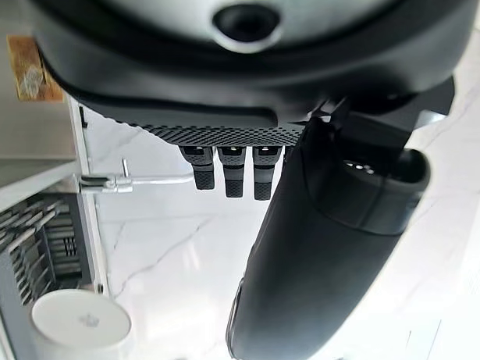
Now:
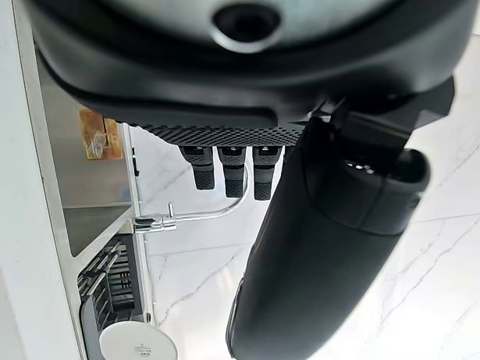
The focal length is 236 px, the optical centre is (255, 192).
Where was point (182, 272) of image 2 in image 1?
[141, 242]
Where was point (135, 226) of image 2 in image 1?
[81, 185]
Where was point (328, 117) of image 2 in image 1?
on the gripper
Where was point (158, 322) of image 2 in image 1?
[114, 295]
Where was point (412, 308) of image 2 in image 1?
hidden
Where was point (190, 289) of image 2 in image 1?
[150, 260]
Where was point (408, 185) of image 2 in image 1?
on the gripper
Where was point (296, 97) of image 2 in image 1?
on the gripper
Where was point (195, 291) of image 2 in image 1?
[157, 262]
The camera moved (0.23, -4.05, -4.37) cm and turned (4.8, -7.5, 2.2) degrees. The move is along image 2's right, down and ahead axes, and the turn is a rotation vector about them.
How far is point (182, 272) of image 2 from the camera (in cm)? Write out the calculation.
Same point in image 1: (141, 242)
Lens distortion: small
Corrected for the turn = (141, 242) rotated by (-4.8, 7.5, -2.2) degrees = (177, 264)
Parallax in y = 264 - 272 = -8 px, too small to triangulate
Estimated depth: about 75.6 cm
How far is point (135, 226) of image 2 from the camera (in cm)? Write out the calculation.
Same point in image 1: (81, 185)
Lens distortion: small
Corrected for the turn = (81, 185) rotated by (-4.8, 7.5, -2.2) degrees = (125, 210)
Parallax in y = 210 - 226 = -16 px
Pixels from centre = 210 - 192 = 18 px
Depth = (focal length * move down - pixels from centre * move ahead) / parallax = (236 * (-4.05) - 18 * (-4.37)) / (-16) = (-955.8 - (-78.66)) / (-16) = -877.14 / (-16) = 54.8 cm
